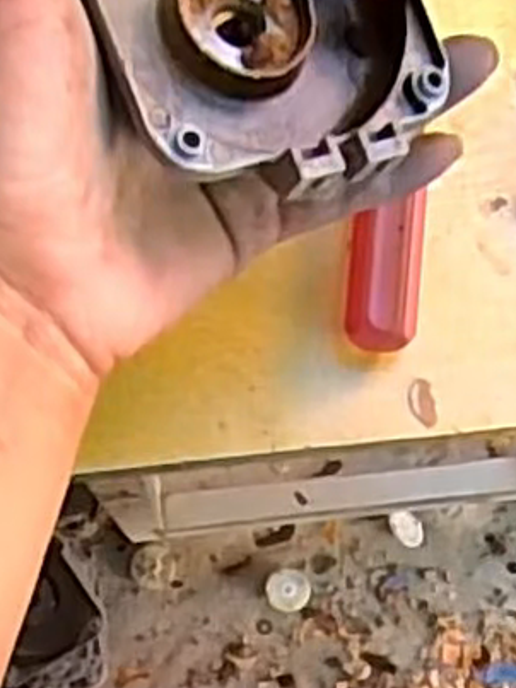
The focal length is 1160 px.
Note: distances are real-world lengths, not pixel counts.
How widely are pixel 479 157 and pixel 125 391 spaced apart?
14.5cm

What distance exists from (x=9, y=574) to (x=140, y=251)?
8.5cm

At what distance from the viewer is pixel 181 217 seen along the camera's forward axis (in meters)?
0.31

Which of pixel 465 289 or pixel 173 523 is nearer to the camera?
pixel 465 289

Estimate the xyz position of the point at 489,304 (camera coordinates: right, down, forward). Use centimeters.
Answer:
(7.7, -1.3, 39.0)

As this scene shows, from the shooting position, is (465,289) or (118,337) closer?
(118,337)

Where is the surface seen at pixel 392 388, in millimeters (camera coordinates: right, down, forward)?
(44, 15, 381)

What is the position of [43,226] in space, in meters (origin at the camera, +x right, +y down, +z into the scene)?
(-0.048, -0.026, 0.266)

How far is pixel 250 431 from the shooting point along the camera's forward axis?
0.38 metres

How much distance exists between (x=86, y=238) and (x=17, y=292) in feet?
0.07

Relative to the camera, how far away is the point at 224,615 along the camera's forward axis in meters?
0.78

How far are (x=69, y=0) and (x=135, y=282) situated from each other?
63 millimetres

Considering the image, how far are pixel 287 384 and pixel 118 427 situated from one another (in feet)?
0.19

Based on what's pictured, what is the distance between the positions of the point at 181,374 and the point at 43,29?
14.1 cm

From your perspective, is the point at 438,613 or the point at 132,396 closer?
the point at 132,396

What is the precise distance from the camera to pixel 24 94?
26.0 cm

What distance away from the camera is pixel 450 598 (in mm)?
783

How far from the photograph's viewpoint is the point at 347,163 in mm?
273

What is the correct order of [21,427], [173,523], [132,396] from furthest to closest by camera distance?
[173,523]
[132,396]
[21,427]

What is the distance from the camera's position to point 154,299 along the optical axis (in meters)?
0.29

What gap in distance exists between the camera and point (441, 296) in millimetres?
389

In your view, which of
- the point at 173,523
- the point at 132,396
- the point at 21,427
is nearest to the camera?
the point at 21,427

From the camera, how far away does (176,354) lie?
38.2cm
